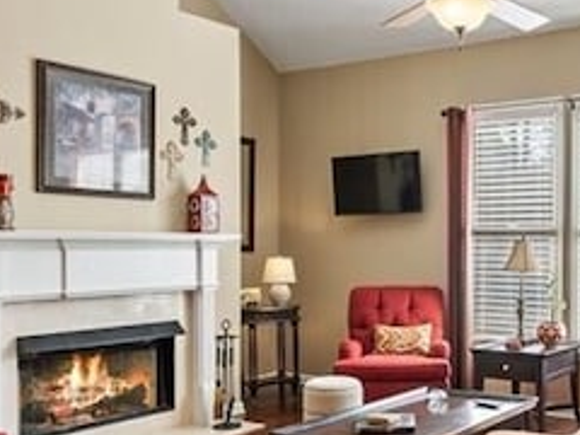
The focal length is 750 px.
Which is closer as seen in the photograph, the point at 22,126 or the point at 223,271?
the point at 22,126

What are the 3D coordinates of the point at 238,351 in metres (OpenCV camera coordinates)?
(-0.35, 1.03, 6.03)

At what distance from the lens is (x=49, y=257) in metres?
4.87

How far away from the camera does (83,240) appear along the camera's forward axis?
4980 mm

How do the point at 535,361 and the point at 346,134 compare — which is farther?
the point at 346,134

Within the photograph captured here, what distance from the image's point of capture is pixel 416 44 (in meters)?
6.51

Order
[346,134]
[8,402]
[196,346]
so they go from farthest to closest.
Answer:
[346,134], [196,346], [8,402]

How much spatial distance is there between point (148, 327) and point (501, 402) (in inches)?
102

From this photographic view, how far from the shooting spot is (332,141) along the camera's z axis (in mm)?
7291

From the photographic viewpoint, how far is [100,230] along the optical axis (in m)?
5.22

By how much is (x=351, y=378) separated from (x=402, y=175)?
2.06 metres

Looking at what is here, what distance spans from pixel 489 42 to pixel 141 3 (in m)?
2.64

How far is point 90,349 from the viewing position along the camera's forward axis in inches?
206

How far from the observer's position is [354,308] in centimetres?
613

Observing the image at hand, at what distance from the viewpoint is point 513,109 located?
19.4ft

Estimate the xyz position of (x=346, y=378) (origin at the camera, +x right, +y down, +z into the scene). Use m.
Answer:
(0.41, 1.11, 5.25)

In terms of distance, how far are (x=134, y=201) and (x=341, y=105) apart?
249 cm

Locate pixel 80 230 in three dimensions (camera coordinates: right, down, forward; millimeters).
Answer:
(-1208, 90, 5072)

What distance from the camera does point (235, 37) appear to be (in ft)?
19.9

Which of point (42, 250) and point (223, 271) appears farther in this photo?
point (223, 271)

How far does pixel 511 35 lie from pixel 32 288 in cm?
388

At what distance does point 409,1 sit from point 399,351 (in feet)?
9.07

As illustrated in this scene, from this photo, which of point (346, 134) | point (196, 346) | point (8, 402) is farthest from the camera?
point (346, 134)
